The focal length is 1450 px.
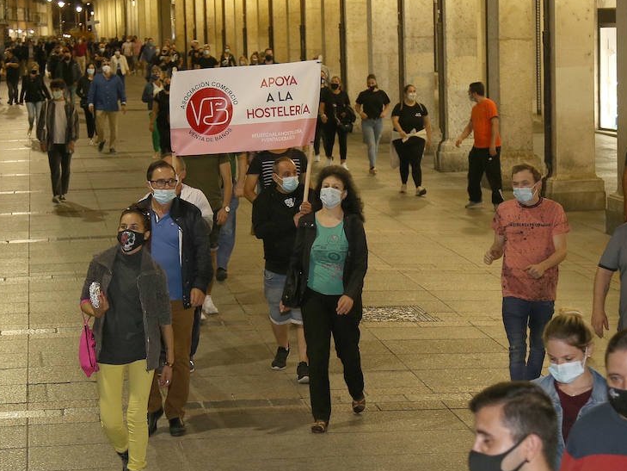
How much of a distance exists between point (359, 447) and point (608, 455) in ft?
14.1

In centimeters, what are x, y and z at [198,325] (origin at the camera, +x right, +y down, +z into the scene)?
(-79, 61, 993)

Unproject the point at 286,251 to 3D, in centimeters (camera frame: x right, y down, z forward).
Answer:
(-20, 12, 1077)

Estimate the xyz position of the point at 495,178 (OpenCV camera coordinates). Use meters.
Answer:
(2.42, -0.75, 19.26)

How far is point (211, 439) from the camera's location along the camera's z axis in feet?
29.4

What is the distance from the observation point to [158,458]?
28.3 ft

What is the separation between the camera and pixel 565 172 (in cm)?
2020

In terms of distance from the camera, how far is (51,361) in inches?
435

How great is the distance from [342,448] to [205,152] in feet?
12.6

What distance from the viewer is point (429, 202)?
68.1 ft

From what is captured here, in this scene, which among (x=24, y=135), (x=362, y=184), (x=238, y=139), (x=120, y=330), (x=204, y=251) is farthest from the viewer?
(x=24, y=135)

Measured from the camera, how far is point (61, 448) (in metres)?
8.76

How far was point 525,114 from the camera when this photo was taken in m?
22.7

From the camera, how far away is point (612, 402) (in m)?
4.62

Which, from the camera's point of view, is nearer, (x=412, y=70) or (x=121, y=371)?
(x=121, y=371)

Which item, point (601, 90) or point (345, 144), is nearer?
point (345, 144)

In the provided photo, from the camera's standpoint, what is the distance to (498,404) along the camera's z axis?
12.0ft

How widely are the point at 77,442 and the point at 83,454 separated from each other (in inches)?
10.6

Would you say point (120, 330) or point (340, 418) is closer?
point (120, 330)

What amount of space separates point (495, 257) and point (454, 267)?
18.0ft

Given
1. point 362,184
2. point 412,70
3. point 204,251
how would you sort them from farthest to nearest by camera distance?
point 412,70 > point 362,184 > point 204,251

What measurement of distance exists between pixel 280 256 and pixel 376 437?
2243mm

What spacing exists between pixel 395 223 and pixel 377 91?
5019mm
